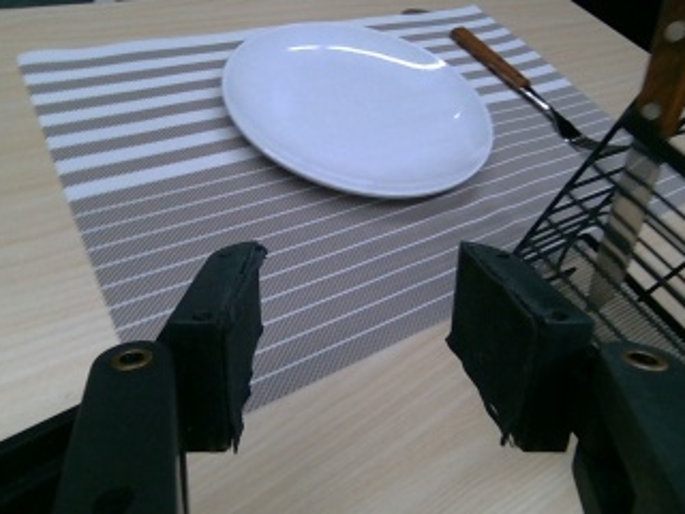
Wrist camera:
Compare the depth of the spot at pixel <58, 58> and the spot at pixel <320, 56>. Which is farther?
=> The spot at pixel <320, 56>.
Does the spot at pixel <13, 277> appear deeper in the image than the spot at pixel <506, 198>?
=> No.
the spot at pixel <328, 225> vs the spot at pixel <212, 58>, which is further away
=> The spot at pixel <212, 58>.
